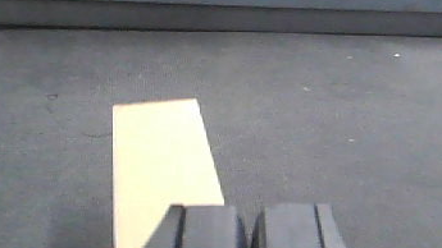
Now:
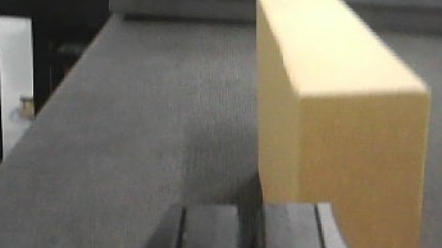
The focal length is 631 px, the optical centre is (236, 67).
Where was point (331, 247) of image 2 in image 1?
on the gripper
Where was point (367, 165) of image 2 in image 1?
out of view
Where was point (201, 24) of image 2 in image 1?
[80, 32]
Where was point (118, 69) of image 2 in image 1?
out of view
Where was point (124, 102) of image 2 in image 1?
out of view
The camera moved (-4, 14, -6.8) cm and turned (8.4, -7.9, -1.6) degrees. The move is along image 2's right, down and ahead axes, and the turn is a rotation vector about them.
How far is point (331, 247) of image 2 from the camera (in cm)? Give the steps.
Same point in image 1: it moves with the camera, so can't triangulate
Depth by eye ≈ 10.3 cm
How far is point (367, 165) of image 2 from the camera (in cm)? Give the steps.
Same point in image 1: out of view, so can't triangulate
Depth by eye ≈ 24.6 cm
